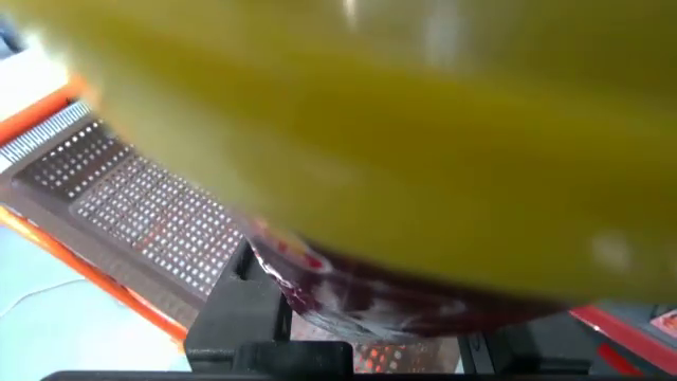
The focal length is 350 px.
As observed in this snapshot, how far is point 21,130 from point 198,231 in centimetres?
25.7

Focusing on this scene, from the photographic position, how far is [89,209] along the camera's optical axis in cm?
43.8

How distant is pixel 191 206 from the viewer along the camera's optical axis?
1.463 feet

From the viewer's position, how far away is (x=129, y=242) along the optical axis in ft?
1.361

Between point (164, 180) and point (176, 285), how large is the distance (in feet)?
0.493

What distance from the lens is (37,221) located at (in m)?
0.376

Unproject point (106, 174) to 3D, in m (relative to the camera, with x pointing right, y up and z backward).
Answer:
(-0.311, 0.028, -0.468)

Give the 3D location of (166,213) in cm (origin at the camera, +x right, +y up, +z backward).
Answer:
(-21.5, -2.3, -43.8)

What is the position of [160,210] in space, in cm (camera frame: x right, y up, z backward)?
(-22.3, -1.9, -43.9)

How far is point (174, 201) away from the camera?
44.8 centimetres

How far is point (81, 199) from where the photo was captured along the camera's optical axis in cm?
44.3

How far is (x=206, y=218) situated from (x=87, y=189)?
0.537 ft

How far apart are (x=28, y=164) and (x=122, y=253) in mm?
153

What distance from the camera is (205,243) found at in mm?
416

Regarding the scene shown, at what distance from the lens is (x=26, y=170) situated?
16.03 inches

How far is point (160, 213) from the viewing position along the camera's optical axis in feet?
1.434
